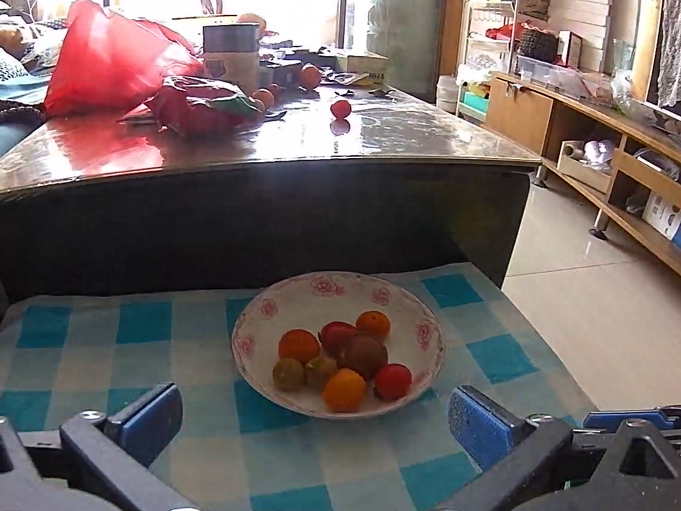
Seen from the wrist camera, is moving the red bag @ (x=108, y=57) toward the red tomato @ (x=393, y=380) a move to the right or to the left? right
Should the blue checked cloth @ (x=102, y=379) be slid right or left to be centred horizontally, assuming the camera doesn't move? right
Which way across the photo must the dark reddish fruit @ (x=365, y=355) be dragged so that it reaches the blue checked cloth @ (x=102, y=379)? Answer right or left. left
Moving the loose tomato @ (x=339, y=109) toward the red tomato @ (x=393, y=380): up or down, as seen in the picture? down
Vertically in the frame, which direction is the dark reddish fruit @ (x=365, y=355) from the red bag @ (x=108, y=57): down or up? down
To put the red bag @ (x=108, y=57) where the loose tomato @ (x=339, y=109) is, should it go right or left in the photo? right
